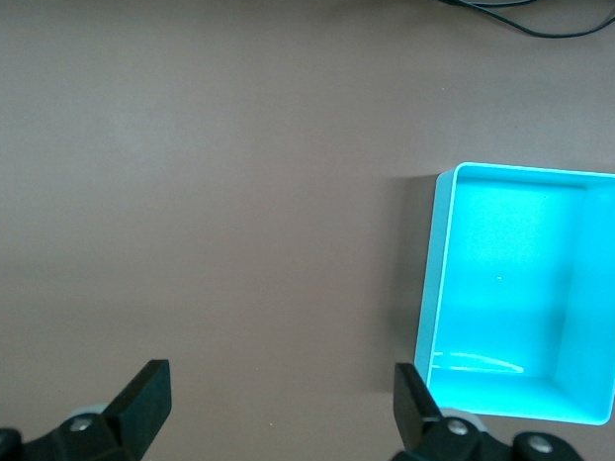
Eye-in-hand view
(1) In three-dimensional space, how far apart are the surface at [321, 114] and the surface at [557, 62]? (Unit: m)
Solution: Approximately 0.344 metres.
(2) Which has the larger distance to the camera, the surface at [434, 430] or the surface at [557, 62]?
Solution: I think the surface at [557, 62].
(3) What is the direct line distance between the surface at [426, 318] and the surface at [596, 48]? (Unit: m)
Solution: Straight line: 0.452 metres.
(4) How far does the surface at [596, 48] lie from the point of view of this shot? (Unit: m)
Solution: It's roughly 0.537 metres from the lens.
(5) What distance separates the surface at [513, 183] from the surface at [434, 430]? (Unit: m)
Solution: I get 0.540 metres.
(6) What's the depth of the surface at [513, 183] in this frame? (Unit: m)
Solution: I'd say 0.556 metres.
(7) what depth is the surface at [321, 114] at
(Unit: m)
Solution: Close to 0.558 metres.
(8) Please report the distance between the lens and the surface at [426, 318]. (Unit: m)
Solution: Its depth is about 0.538 metres.
